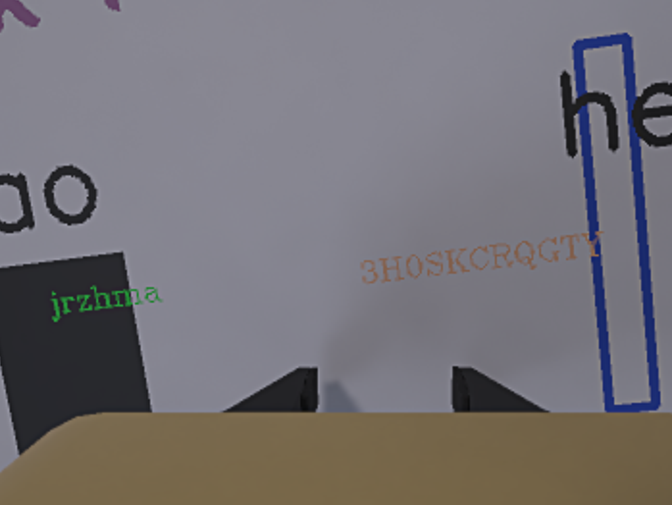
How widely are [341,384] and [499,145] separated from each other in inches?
2.63

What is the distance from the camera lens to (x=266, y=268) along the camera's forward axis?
0.175 m

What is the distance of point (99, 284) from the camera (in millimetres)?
180

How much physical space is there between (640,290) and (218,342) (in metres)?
0.100

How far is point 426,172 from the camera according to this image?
0.553ft

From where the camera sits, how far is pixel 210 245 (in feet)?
0.577

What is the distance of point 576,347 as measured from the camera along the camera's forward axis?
169mm

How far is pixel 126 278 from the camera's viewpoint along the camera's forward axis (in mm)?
179

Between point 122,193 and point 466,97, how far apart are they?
0.083 metres

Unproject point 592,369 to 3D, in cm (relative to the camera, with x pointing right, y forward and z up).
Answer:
(6.0, 16.9, -2.7)

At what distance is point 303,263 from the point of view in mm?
174

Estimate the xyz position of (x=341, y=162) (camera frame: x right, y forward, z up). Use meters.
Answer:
(0.001, 0.170, 0.020)

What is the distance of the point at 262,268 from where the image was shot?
175 millimetres

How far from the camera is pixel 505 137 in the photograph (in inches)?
6.53

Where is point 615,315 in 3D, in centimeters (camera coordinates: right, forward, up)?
(6.4, 16.7, -1.5)
